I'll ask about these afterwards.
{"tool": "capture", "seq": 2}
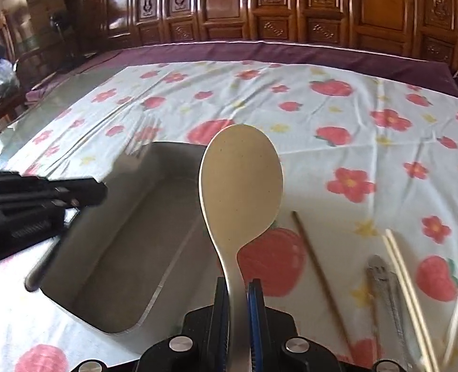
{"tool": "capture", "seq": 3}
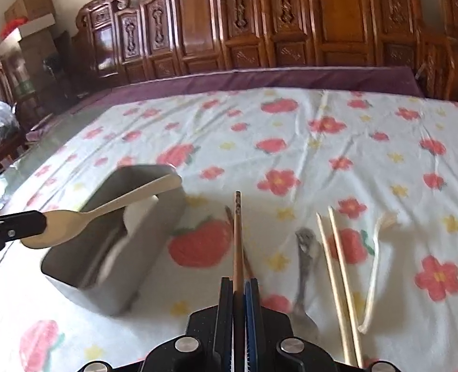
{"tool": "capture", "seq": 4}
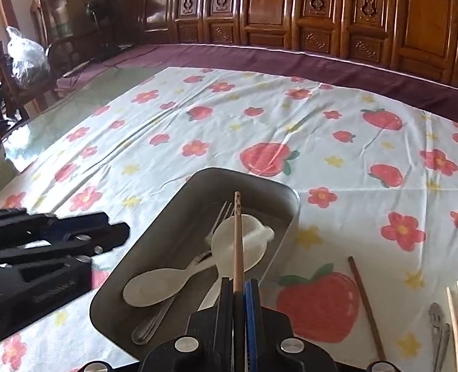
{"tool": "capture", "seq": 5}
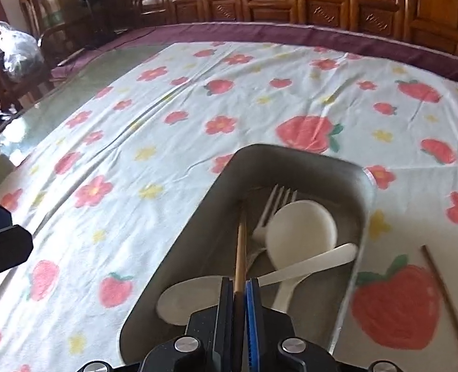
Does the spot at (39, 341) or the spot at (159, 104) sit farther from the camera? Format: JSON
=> {"value": "spot at (159, 104)"}
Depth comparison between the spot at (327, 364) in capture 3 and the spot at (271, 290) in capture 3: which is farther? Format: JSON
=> {"value": "spot at (271, 290) in capture 3"}
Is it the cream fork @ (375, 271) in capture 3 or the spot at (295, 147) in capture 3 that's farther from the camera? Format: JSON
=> {"value": "spot at (295, 147) in capture 3"}
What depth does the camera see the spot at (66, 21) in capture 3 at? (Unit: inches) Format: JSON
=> {"value_in": 65.4}
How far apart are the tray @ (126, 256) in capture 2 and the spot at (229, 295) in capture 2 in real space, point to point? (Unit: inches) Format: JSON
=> {"value_in": 8.0}
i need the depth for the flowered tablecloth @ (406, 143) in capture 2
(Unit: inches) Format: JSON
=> {"value_in": 14.0}
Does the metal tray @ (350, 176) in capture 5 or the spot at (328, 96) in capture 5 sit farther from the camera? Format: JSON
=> {"value": "spot at (328, 96) in capture 5"}
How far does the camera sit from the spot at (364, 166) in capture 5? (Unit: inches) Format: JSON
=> {"value_in": 11.5}
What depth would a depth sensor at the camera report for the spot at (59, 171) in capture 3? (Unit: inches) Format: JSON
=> {"value_in": 24.5}
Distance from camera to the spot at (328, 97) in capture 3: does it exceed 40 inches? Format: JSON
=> {"value": false}
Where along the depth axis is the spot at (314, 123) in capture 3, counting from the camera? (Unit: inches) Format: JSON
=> {"value_in": 20.3}
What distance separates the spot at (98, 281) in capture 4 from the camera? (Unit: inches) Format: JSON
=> {"value_in": 11.4}
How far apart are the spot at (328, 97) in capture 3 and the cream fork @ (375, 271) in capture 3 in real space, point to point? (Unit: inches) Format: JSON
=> {"value_in": 17.5}
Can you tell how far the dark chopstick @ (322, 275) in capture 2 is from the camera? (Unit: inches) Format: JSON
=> {"value_in": 9.3}
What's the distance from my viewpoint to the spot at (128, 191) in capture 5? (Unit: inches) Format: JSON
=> {"value_in": 12.7}
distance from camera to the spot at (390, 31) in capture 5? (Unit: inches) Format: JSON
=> {"value_in": 35.3}
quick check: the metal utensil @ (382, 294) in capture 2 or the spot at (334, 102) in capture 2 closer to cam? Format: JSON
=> {"value": "metal utensil @ (382, 294) in capture 2"}
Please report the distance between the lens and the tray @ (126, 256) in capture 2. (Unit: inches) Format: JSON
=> {"value_in": 11.0}
